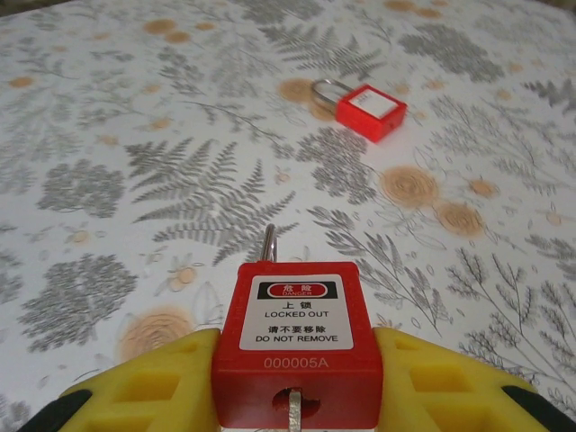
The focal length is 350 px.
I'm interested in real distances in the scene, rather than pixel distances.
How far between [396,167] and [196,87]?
0.670ft

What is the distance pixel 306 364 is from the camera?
7.6cm

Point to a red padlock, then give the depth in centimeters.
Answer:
(301, 334), 8.4 centimeters

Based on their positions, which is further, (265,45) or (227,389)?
(265,45)

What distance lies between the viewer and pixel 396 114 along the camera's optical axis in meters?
0.280

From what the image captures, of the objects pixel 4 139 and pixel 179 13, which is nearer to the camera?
pixel 4 139

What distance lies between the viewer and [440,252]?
0.221m

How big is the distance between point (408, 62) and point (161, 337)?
345 mm

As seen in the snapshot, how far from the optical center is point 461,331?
0.190 m

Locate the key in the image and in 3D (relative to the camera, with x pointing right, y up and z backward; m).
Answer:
[292,412], at (0.001, -0.043, -0.077)

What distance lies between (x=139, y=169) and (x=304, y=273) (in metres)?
0.207

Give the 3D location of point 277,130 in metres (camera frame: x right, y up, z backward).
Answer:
(-0.011, 0.072, -0.297)

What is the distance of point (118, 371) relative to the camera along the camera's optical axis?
0.071 m

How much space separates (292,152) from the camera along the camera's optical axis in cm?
28.0

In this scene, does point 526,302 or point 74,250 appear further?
point 74,250

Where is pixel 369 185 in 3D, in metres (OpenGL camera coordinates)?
(0.057, 0.022, -0.257)

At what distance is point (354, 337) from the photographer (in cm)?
8.3

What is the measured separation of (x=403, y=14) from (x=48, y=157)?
0.426 metres

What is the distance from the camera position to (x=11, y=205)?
0.246 m
